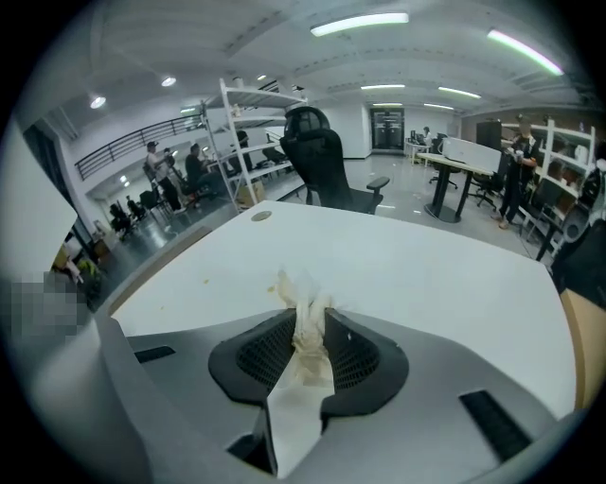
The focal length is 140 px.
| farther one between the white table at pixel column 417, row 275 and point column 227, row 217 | point column 227, row 217 |
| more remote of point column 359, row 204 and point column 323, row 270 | point column 359, row 204 |
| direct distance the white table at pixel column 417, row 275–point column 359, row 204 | 0.87 m |
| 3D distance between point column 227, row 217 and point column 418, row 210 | 3.02 m |
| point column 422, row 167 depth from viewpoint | 3.74 m |
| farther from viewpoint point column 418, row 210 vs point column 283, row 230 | point column 418, row 210 |
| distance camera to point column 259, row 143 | 4.21 m |
